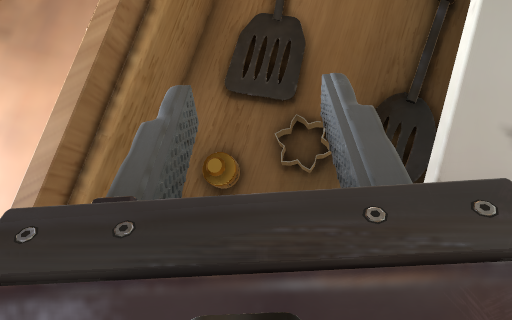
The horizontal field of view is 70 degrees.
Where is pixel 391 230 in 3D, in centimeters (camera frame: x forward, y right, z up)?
(6.8, 2.5, -1.3)

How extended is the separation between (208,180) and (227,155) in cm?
3.1

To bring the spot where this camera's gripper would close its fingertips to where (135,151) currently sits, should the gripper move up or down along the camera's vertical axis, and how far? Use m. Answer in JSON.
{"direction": "down", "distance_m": 0.024}

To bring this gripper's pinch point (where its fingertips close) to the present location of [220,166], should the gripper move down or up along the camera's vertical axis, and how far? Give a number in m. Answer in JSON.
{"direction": "down", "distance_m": 0.033}

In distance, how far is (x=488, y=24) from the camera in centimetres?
20.0

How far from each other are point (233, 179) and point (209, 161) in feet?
0.106

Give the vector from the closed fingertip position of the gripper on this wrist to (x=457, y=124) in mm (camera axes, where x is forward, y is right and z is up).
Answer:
(30, 105, -8)

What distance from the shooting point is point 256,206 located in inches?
2.99

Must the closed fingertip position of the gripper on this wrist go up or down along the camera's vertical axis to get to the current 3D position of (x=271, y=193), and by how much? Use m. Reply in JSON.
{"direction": "down", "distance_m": 0.034}

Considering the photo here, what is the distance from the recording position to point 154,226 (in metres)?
0.074

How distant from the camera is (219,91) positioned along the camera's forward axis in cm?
39.6

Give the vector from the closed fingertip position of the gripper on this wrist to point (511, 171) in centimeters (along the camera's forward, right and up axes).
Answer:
(2.1, 12.8, -3.3)

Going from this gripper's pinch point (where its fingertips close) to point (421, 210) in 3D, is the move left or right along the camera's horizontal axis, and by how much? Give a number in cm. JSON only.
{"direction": "right", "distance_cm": 3.2}

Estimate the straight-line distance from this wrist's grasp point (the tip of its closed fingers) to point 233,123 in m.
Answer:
0.227

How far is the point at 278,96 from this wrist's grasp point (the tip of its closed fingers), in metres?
0.217

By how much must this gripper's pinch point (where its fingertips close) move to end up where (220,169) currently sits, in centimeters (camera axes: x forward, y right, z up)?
(17.6, -3.4, -3.6)

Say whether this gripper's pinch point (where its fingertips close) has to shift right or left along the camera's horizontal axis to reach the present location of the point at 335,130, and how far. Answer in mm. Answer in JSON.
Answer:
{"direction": "right", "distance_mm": 27}

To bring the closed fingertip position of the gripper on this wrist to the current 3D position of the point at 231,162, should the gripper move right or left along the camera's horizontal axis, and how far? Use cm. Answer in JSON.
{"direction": "left", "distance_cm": 2.5}

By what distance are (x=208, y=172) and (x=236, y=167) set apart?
0.030 meters

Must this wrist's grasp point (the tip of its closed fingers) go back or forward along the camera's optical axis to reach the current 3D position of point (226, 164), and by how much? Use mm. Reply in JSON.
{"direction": "forward", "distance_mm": 192}
